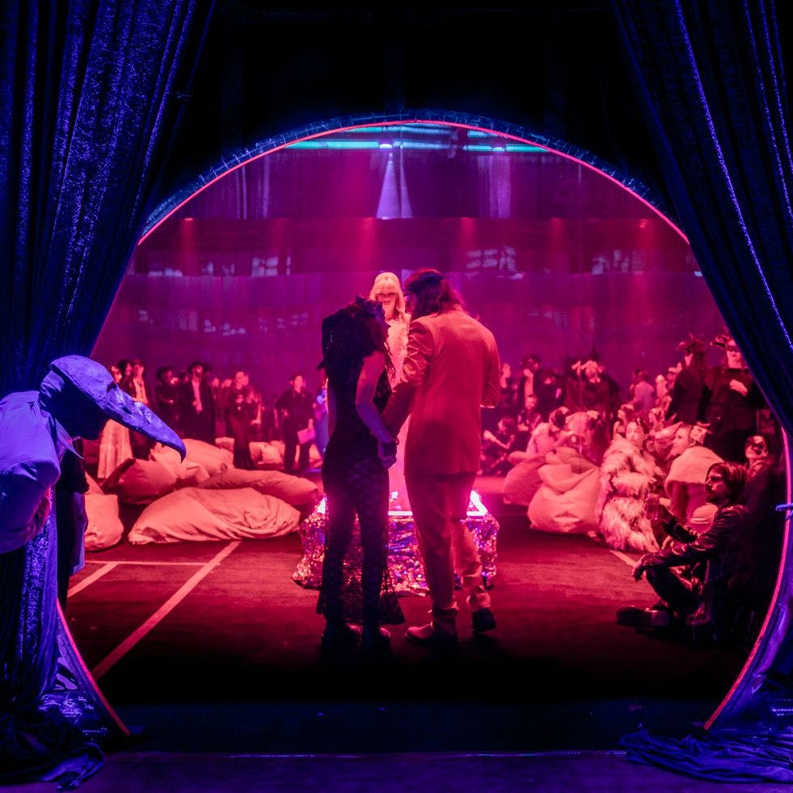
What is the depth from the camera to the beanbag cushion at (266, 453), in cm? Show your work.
Edges: (250, 454), (283, 454)
Physical span parallel to the image plane ≈ 29.0 cm
Span in pixels = 283 − 250 = 33 px
Focal length ≈ 820 px
Distance = focal length × physical span ÷ span in pixels = 820 × 29.0 ÷ 33 = 720.6 cm
